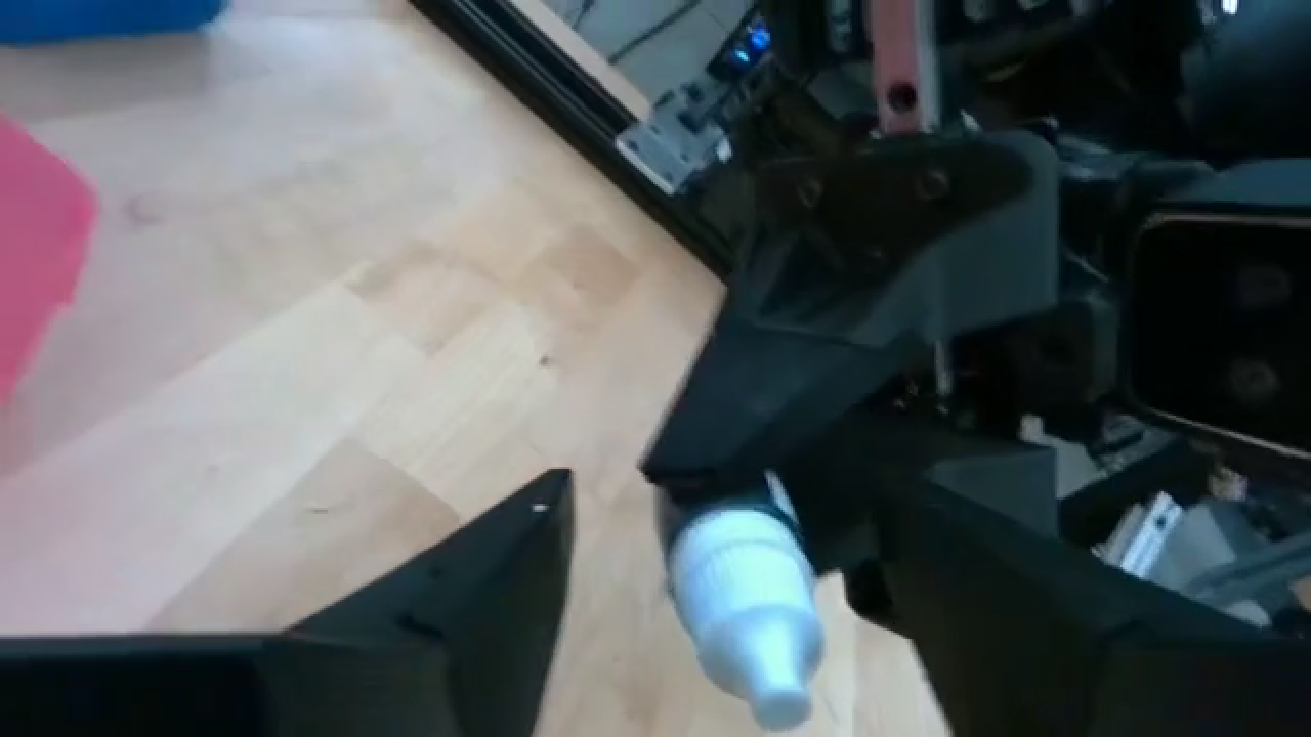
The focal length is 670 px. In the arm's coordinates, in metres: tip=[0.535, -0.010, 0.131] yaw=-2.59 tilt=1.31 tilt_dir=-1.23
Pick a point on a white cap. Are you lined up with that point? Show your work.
White cap: at (740, 566)
Where the gripper would land if lowered vertically: (722, 493)
Gap right in the picture ≈ -0.011 m, ignoring height (the point only appears right of the landing spot because of the viewpoint)
Gap up in the picture ≈ -0.026 m
Picture right, in the arm's axes = (cos(yaw), sin(yaw)) = (cos(-2.59), sin(-2.59)) = (-0.852, -0.524)
Picture up, in the arm's axes = (-sin(yaw), cos(yaw)) = (0.524, -0.852)
Move = gap right · picture right + gap up · picture up = -0.011 · (-0.852, -0.524) + (-0.026) · (0.524, -0.852) = (-0.004, 0.028) m
Target = tip + move = (0.535, -0.010) + (-0.004, 0.028) = (0.531, 0.018) m
Distance to move = √((-0.004)² + 0.028²) = 0.028 m
Lined up (within 0.02 m)? 0.028 ≥ 0.02, so no
